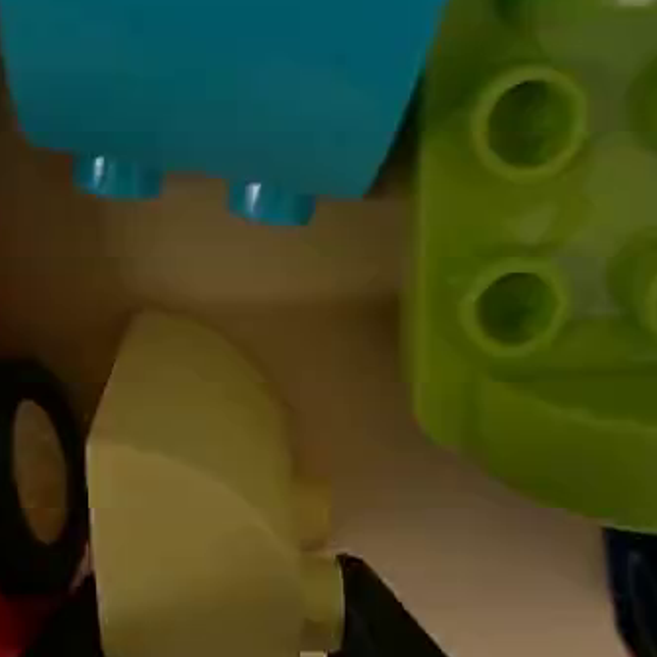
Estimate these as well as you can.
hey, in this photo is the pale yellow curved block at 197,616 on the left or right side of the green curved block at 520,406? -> left
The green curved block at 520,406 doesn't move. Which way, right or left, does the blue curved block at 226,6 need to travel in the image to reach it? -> right
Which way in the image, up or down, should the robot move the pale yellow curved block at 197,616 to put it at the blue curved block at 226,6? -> up
